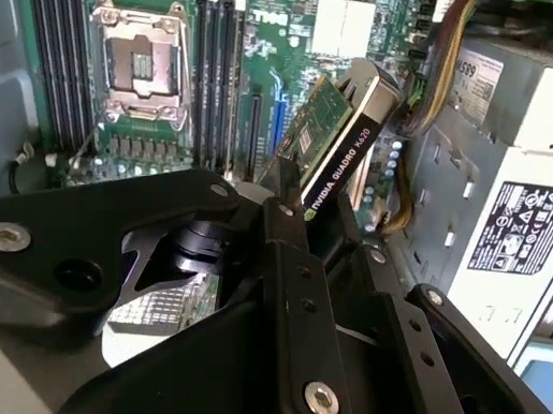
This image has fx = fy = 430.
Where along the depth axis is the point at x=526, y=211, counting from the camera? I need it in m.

0.252

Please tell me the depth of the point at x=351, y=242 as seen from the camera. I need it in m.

0.125

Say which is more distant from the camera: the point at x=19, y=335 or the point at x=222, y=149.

point at x=222, y=149

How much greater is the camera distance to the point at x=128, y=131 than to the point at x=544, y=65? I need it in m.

0.163

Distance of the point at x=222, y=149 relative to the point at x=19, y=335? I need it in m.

0.327

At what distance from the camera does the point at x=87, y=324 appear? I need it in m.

0.066

